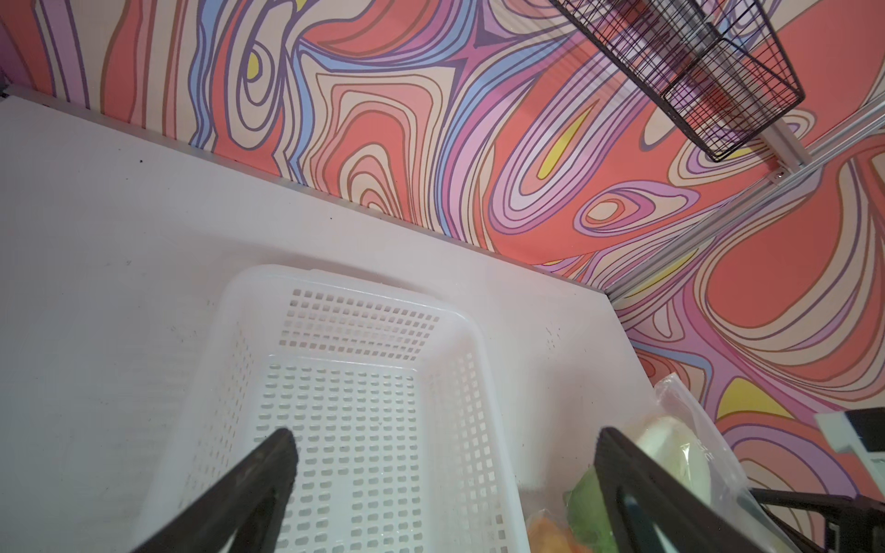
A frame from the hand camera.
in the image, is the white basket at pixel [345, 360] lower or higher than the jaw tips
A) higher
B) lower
A) higher
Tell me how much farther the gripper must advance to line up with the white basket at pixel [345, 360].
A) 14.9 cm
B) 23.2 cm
B) 23.2 cm
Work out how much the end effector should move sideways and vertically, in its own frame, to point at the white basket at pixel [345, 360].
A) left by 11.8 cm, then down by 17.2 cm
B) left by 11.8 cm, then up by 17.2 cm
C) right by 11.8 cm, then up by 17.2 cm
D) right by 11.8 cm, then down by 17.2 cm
A) left by 11.8 cm, then down by 17.2 cm
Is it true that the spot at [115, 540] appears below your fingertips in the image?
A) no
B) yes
B) yes
